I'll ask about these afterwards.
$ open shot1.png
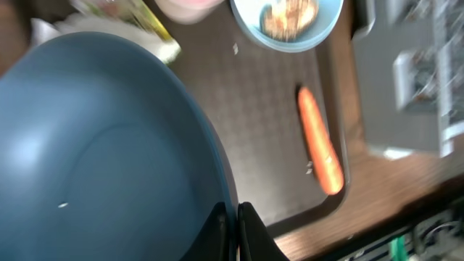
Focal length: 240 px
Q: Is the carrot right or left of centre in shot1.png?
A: Right.
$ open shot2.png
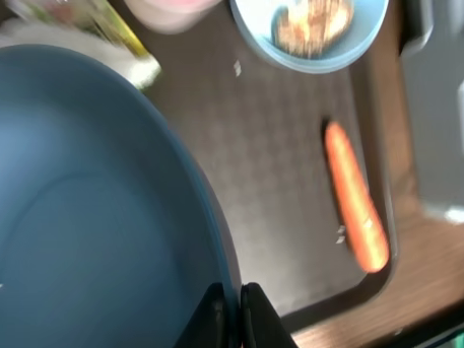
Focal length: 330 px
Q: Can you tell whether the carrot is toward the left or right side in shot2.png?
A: Right.
